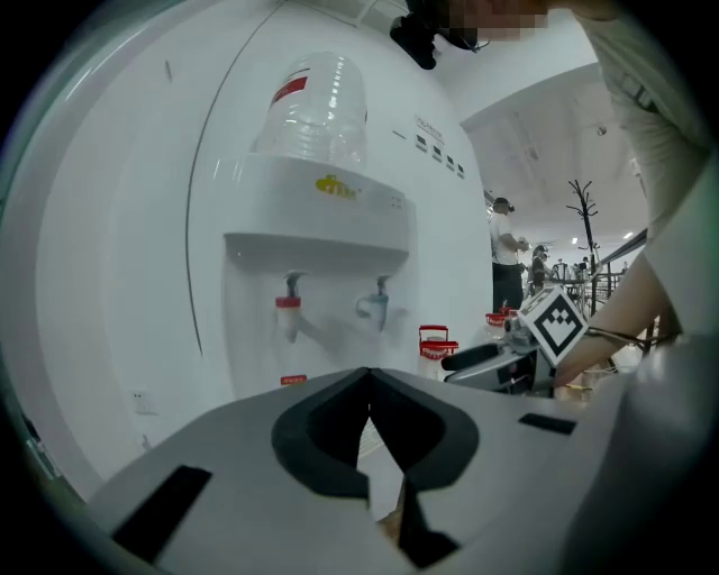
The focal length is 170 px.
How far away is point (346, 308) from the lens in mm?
240

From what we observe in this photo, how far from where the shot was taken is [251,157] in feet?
0.474

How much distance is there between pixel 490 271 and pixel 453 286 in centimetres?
59.4

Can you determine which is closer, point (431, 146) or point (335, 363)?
point (335, 363)

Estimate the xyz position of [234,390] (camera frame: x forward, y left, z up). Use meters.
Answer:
(0.150, 0.147, -0.119)

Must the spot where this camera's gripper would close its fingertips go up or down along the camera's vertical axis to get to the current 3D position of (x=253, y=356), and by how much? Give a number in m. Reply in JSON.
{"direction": "down", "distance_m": 0.031}

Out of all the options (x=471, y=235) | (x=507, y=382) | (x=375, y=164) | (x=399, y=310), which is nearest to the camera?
(x=507, y=382)

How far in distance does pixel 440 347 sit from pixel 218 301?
19.20 inches

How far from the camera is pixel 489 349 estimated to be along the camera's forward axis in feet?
0.714

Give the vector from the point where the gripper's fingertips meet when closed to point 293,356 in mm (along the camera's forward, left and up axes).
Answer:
(94, 97, -37)

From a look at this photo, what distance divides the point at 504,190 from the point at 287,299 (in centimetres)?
639.6

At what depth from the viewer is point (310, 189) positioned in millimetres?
179

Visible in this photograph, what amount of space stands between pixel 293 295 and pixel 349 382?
0.100m

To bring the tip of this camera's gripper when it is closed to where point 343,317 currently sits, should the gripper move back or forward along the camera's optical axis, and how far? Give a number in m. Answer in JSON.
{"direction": "forward", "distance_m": 0.128}

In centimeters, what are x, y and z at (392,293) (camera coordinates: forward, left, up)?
(26.8, -5.0, -1.0)

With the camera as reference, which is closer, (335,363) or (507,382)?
(507,382)

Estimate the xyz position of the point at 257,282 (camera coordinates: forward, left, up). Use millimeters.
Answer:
(180, 122, 6)

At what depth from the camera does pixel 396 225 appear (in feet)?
0.790

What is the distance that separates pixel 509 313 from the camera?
3.049ft

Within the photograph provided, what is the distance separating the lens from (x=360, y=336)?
0.251m

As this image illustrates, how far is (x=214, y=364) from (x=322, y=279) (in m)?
0.164

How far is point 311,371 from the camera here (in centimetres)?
21.4

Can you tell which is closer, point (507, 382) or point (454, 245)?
point (507, 382)

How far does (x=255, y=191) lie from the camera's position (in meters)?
0.150

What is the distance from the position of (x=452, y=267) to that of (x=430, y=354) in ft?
1.710

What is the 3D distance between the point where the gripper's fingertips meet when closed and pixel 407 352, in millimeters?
193

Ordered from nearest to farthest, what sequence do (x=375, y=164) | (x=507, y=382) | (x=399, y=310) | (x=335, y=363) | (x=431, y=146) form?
(x=507, y=382), (x=335, y=363), (x=399, y=310), (x=375, y=164), (x=431, y=146)
